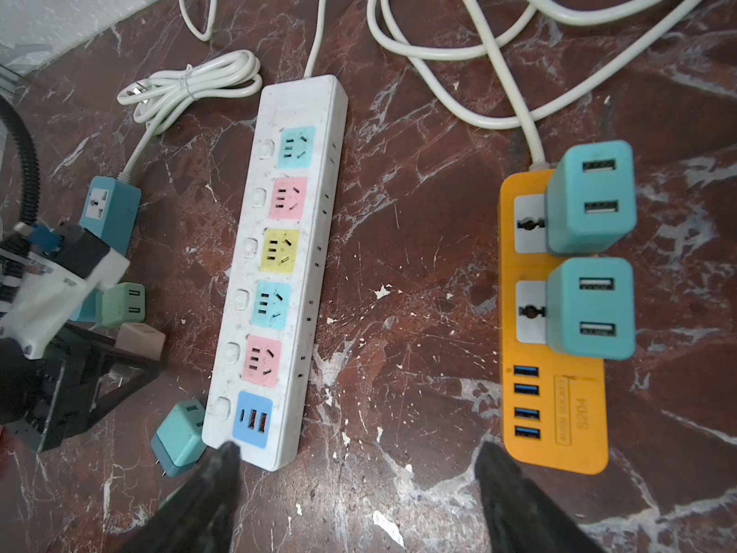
Counting pixel columns from the left edge, does the teal plug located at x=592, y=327 come after the middle column? Yes
If the teal plug should be pushed toward the white power strip located at x=275, y=283, do the fingers go on its right or left side in the camera image? Right
In top-left-origin pixel coordinates, is the y of the teal plug minus the y of the orange power strip located at x=555, y=434 positive or negative? Negative
In the camera image, does the white power strip located at x=275, y=283 fail to be on the gripper's right? Yes
Which direction, left or right, do you sweep the orange power strip located at x=555, y=434 to get it farther from the gripper, as the camera sees it? Right
Would the orange power strip located at x=555, y=434 lead if the white power strip located at x=275, y=283 and the orange power strip located at x=555, y=434 got reeled in toward the camera together? Yes
